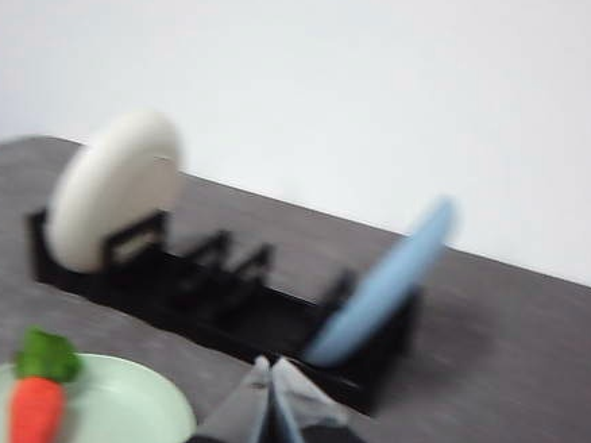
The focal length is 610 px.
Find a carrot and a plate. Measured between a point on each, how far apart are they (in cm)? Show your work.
Carrot: at (47, 361), depth ≈ 47.9 cm
Plate: at (128, 418), depth ≈ 49.4 cm
Offset across the image ≈ 7.7 cm
Depth offset = 49.4 - 47.9 = 1.5 cm
Distance = sqrt(offset across the image^2 + depth offset^2) = sqrt(7.7^2 + 1.5^2) = 7.8 cm
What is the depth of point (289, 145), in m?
0.894
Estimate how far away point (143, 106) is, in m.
0.979
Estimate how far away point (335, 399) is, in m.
0.540
